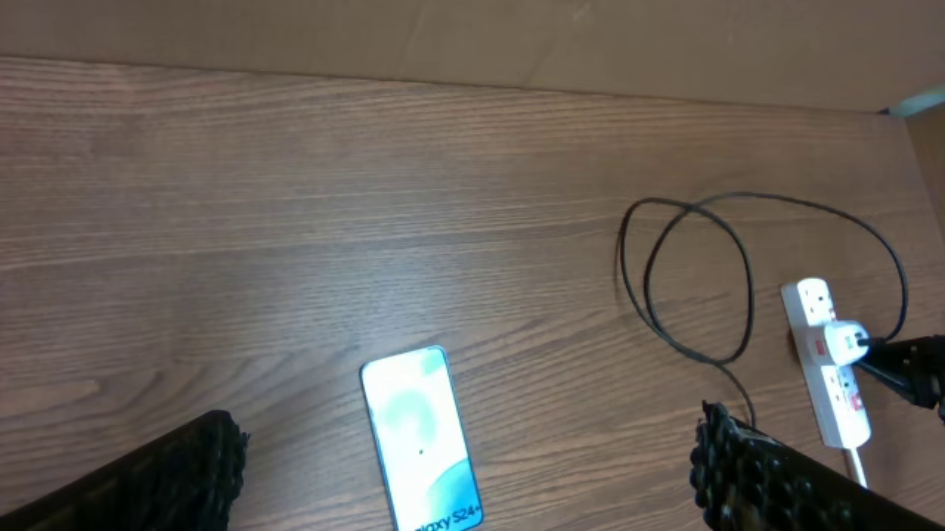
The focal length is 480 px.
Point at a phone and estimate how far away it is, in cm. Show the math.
Position in the image: (405, 378)
Opposite edges: (379, 454), (463, 434)
Apparent size = sqrt((463 - 379)^2 + (454 - 434)^2) = 86 px
Actual size ≈ 7.3 cm
Distance from the camera = focal length * actual size / apparent size = 480 * 7.3 / 86 = 40.7 cm
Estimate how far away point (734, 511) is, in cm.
8.5
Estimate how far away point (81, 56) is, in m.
0.382
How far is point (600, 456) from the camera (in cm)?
47.6
